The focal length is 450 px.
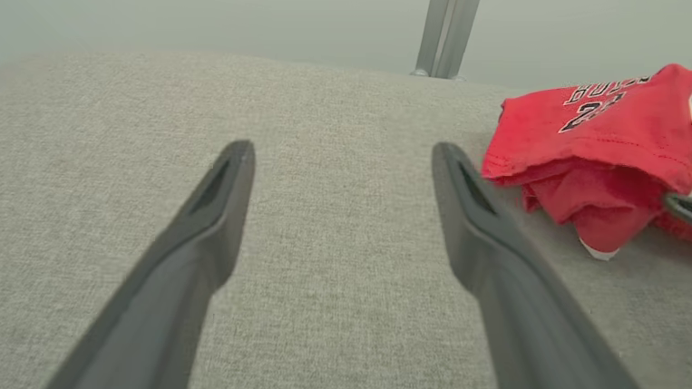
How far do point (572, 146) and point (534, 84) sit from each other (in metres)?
0.64

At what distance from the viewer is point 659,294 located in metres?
0.27

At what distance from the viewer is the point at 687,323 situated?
0.833 ft

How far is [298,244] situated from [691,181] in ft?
0.65

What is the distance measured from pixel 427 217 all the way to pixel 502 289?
8.46 inches

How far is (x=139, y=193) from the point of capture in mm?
273

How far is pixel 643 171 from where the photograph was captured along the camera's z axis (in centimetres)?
21.5

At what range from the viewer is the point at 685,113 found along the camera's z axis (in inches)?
8.83

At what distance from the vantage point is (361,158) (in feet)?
1.07

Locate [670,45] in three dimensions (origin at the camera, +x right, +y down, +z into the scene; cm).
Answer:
(57.2, -26.0, 76.1)

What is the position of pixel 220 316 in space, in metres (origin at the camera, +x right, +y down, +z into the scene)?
(-0.061, 0.059, 0.223)

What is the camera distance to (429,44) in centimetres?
77.0

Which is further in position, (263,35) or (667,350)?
(263,35)

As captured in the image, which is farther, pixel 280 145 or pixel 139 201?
pixel 280 145

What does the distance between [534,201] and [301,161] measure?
0.521 ft

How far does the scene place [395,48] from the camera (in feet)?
2.54

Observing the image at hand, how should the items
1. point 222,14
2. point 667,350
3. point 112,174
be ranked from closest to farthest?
point 667,350 < point 112,174 < point 222,14

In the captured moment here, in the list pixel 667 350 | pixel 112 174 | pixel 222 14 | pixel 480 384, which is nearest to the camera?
pixel 480 384

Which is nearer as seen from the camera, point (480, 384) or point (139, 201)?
point (480, 384)

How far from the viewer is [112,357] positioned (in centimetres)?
6.0

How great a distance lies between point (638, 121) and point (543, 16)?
0.59 metres

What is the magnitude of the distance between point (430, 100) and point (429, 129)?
60 mm

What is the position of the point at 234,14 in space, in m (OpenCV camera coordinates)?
(-0.192, -0.310, 0.723)
